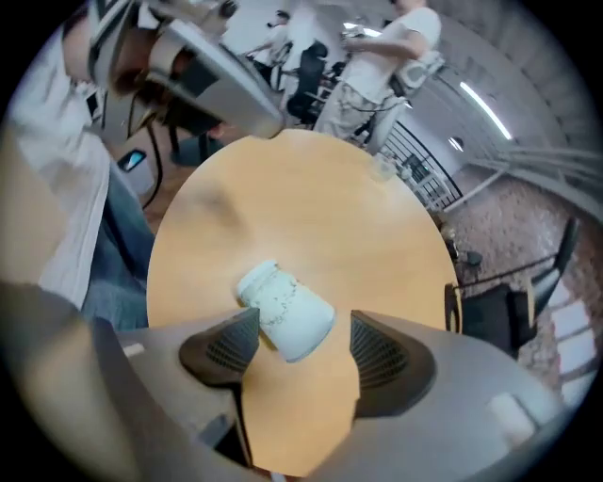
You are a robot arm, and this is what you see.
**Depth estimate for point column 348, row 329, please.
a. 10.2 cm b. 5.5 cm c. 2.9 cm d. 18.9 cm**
d

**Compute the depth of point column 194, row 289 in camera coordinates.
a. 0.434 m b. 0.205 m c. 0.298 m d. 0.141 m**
d

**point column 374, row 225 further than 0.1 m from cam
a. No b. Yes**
b

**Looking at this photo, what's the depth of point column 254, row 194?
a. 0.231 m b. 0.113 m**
a

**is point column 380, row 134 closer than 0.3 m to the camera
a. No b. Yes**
a

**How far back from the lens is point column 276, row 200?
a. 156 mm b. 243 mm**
b

